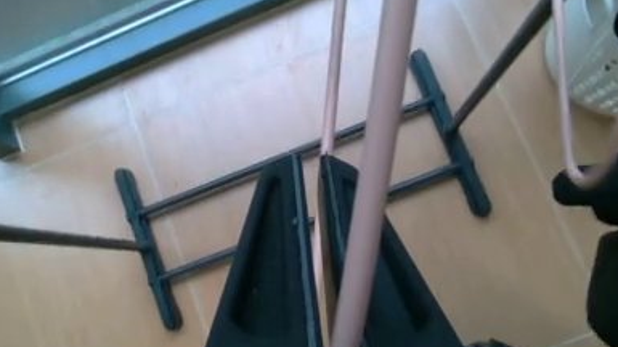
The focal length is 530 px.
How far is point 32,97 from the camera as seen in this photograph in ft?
4.053

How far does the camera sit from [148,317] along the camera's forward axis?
1167mm

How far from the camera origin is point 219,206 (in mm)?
1201

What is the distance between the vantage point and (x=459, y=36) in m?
1.223

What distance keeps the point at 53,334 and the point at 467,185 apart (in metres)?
1.007

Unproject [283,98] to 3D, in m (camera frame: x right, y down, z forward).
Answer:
(-0.060, -0.175, 1.231)

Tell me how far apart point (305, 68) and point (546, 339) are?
78.3cm

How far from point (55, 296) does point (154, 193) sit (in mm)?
345

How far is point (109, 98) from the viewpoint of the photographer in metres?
1.271

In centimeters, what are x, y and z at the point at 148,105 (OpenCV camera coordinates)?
(-39.0, -16.7, 125.9)

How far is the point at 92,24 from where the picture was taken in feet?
3.952

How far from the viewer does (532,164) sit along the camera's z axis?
1155 mm

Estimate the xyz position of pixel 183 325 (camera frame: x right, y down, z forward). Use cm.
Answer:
(-28.3, 34.4, 115.7)

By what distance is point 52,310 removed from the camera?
1.191m

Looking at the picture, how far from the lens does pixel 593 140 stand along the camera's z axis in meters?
1.151

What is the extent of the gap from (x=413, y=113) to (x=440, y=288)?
1.281 ft

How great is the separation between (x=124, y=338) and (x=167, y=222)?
0.934 feet

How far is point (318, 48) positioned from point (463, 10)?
1.109 feet
